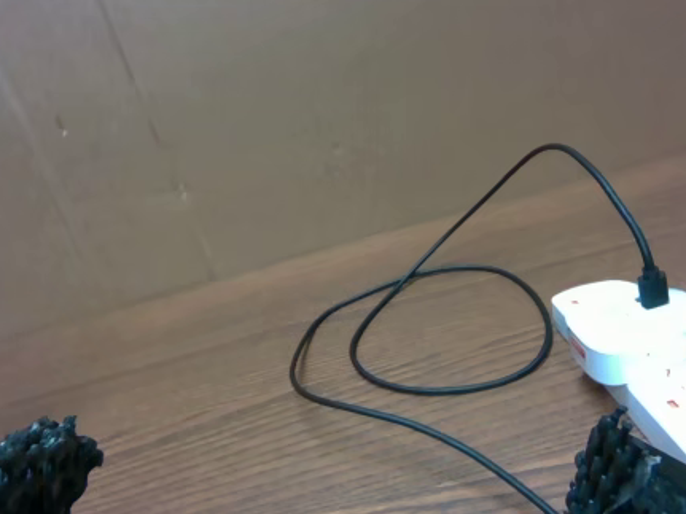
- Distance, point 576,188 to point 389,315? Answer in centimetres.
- 29.3 centimetres
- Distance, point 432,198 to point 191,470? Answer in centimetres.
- 40.4 centimetres
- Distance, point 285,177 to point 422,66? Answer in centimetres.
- 19.6 centimetres
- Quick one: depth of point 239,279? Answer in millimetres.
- 633 millimetres
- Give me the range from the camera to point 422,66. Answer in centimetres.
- 56.2 centimetres
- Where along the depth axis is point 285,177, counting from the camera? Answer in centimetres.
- 60.6 centimetres
